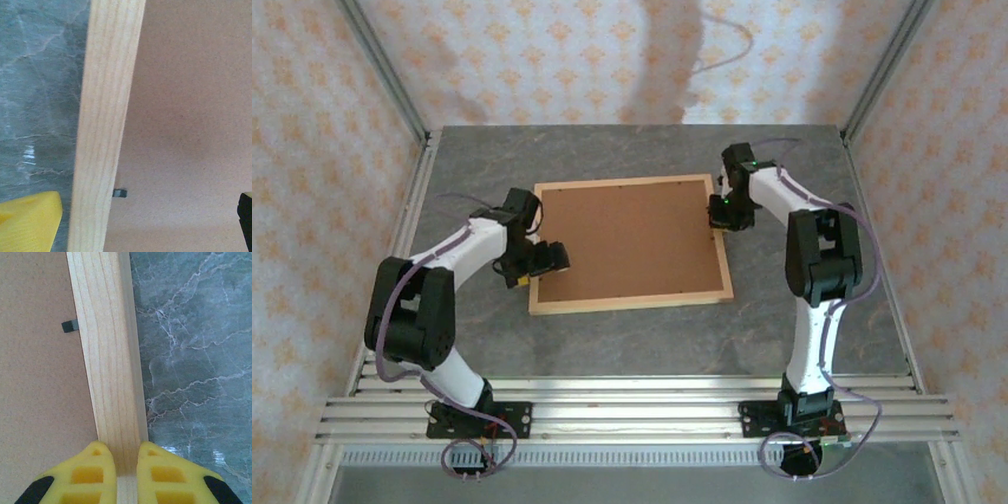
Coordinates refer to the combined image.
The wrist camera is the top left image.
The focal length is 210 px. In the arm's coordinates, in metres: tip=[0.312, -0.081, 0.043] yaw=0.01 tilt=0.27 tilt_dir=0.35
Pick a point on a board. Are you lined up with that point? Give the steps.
Board: at (218, 105)
Going straight down, the gripper lands at: (136, 166)
Error right in the picture: about 0.049 m
Error up in the picture: about 0.035 m
Picture right, in the arm's axes = (cos(yaw), sin(yaw)) = (cos(0.01), sin(0.01)) = (1.000, 0.010)
Picture up, in the arm's axes = (-sin(yaw), cos(yaw)) = (-0.010, 1.000)
Move = error right * picture right + error up * picture up = 0.049 * (1.000, 0.010) + 0.035 * (-0.010, 1.000) = (0.049, 0.035) m
Goal = tip + move = (0.312, -0.081) + (0.049, 0.035) = (0.361, -0.046) m
Distance to move = sqrt(0.049^2 + 0.035^2) = 0.060 m
Lined up (within 0.02 m)? 0.060 >= 0.02, so no
